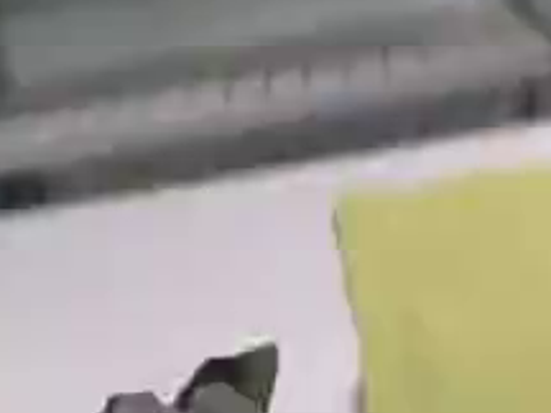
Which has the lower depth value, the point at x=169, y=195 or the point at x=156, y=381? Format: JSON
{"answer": "point at x=156, y=381"}
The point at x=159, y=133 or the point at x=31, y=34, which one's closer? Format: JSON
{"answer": "point at x=159, y=133"}
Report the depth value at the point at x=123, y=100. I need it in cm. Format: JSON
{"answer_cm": 120.7}
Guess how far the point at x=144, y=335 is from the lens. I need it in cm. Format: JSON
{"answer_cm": 48.7}
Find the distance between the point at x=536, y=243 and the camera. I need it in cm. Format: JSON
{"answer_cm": 48.1}
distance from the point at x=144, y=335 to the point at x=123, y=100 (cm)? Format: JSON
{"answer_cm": 76.4}
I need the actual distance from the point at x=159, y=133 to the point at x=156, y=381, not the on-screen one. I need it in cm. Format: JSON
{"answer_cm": 72.6}
